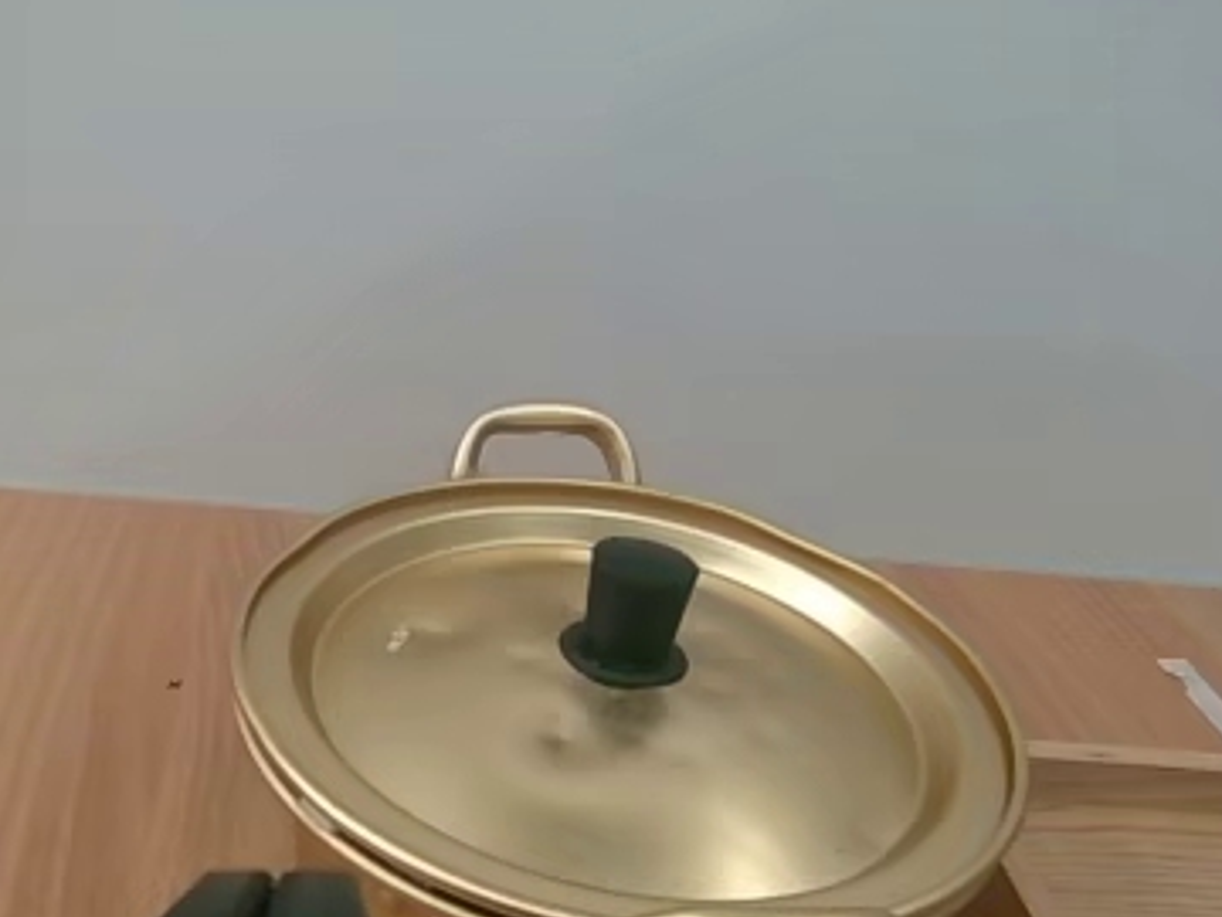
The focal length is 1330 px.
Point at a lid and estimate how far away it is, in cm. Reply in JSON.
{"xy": [575, 704], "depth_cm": 27.0}
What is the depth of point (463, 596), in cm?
31.2
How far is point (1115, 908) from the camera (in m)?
0.333
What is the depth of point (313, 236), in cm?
43.9
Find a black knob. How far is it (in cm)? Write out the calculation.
Location: (643, 579)
Opposite edges: (620, 688), (637, 536)
Size in pixels = √((637 − 620)² + (688 − 536)²) = 153 px
Actual size ≈ 3.3 cm
Distance from the camera = focal length × actual size ÷ size in pixels = 1330 × 3.3 ÷ 153 = 28.7 cm
